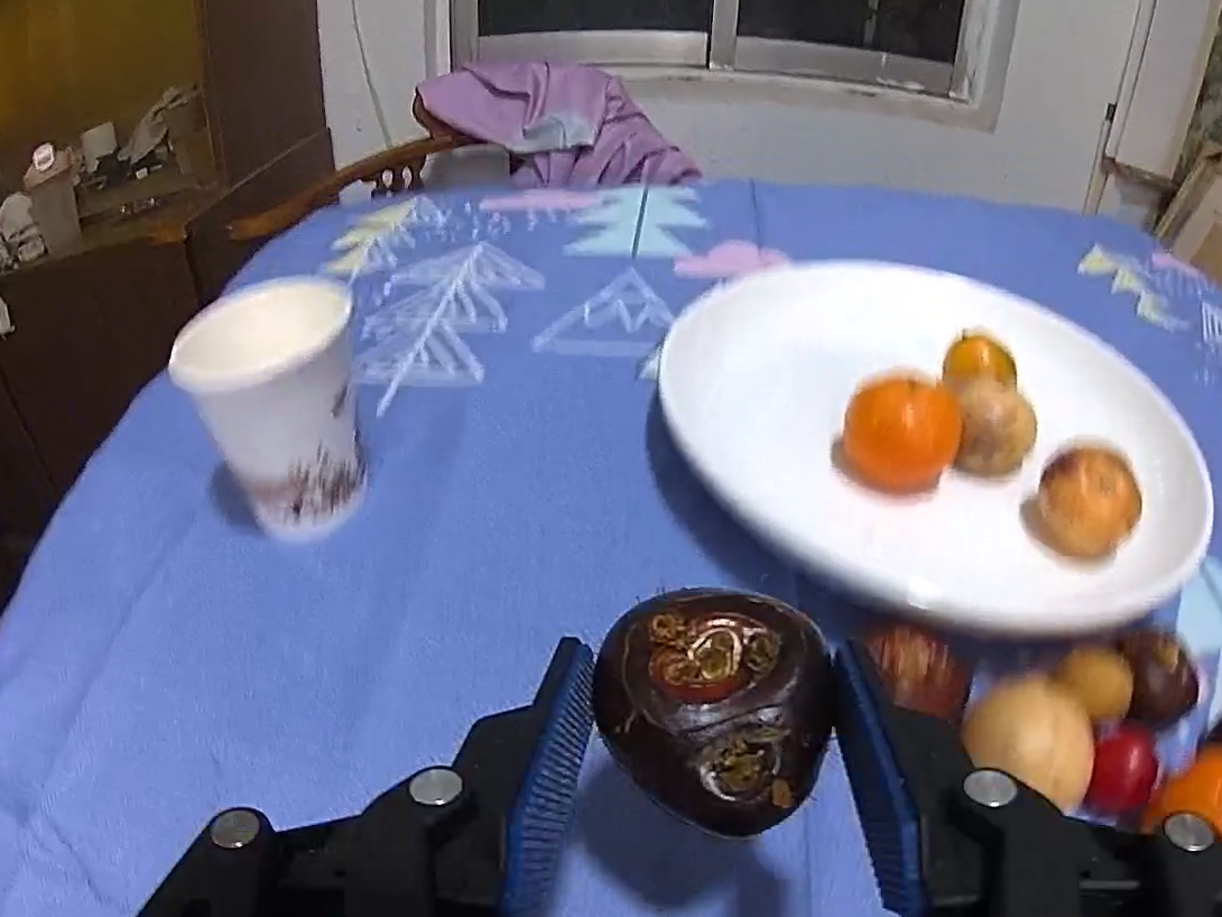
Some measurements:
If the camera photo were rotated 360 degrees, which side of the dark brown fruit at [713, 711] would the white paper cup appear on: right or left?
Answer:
left
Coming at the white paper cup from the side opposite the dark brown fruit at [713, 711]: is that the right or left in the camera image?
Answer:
left
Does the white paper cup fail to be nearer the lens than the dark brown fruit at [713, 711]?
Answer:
yes
